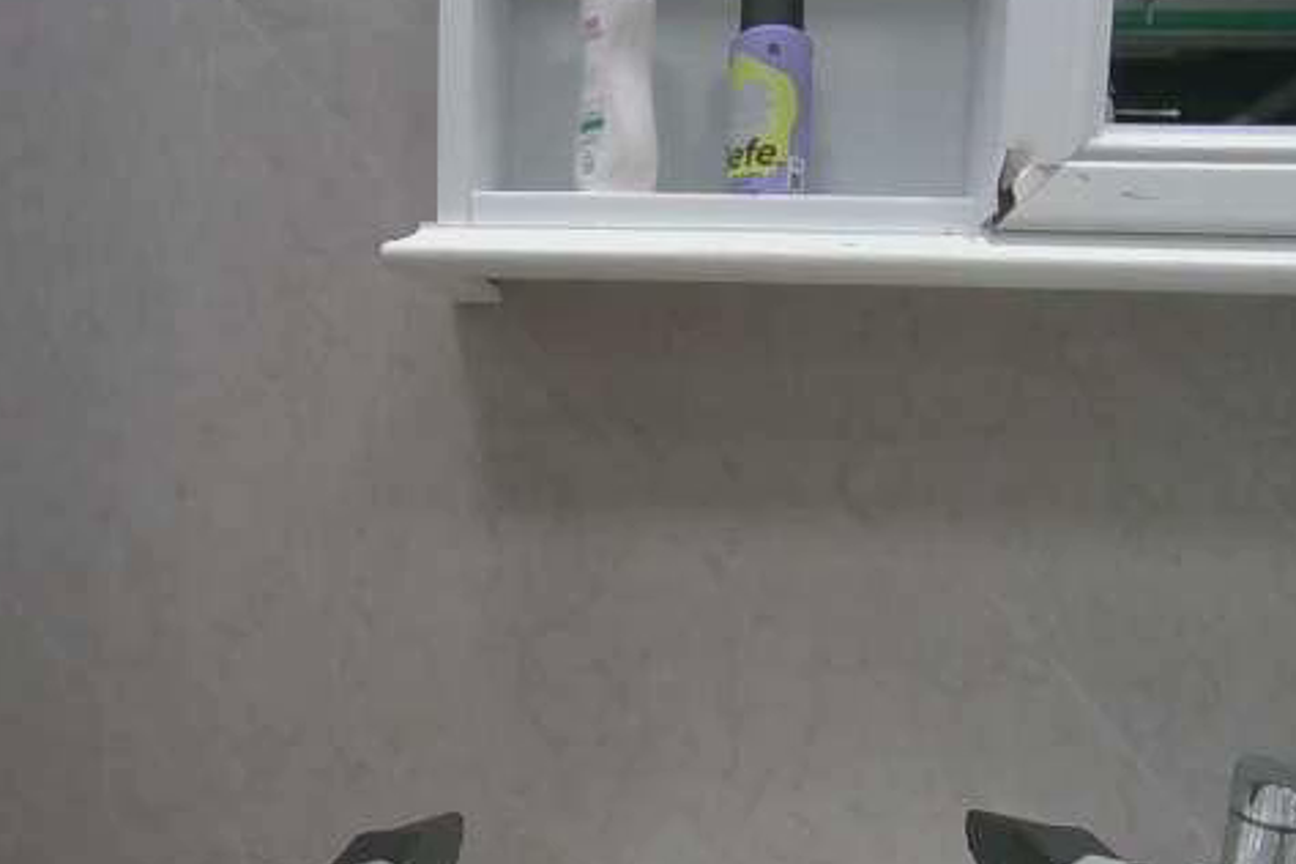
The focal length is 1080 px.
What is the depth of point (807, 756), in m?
0.645
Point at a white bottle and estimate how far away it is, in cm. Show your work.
Location: (616, 50)
Edge pixels: (581, 54), (652, 54)
Size in pixels = 652 − 581 = 71 px
True size ≈ 3.6 cm
Depth = focal length × true size ÷ size in pixels = 1080 × 3.6 ÷ 71 = 54.8 cm
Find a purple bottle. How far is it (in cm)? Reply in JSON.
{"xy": [764, 88], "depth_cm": 54.5}
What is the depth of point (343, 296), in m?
0.638
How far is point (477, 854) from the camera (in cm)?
67.3
